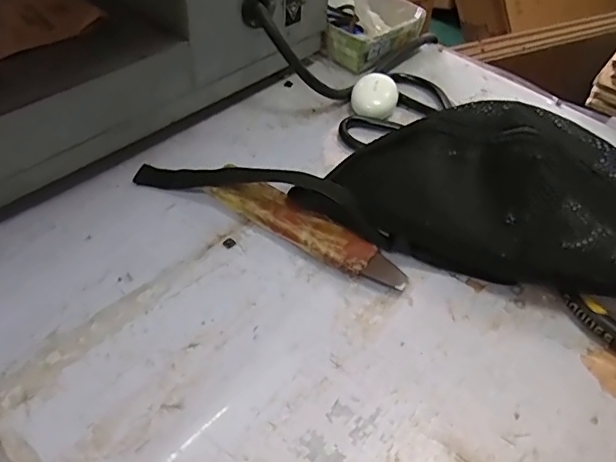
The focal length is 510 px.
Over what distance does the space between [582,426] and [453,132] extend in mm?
221

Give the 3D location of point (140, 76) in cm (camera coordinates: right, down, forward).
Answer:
(-13.9, -12.9, 41.9)

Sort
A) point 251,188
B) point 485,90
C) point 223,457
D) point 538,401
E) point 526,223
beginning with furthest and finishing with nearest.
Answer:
point 485,90 → point 251,188 → point 526,223 → point 538,401 → point 223,457

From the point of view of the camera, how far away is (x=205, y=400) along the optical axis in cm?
31.8

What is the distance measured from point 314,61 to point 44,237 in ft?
1.175

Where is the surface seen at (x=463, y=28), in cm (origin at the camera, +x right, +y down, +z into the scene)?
(70.1, -91.2, 227.1)

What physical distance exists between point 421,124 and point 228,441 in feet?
0.890

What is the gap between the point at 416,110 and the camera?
0.541 meters

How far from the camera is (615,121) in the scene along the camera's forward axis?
53.5 cm

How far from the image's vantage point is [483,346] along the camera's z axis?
0.352 metres

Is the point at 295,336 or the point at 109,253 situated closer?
the point at 295,336

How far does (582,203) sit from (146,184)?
349 mm

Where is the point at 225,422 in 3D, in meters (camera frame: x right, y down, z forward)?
(-0.050, 0.117, 0.309)

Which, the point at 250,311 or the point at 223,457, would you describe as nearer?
the point at 223,457

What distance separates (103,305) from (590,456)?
1.082ft

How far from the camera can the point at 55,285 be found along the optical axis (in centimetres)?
36.9

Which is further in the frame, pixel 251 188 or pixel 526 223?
pixel 251 188

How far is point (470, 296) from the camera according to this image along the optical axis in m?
0.380

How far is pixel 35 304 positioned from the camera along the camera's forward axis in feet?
1.175

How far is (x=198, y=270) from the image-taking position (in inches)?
15.13

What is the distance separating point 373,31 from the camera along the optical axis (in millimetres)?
582

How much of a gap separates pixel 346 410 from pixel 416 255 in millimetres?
134

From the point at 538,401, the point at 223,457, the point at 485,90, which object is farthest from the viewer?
the point at 485,90
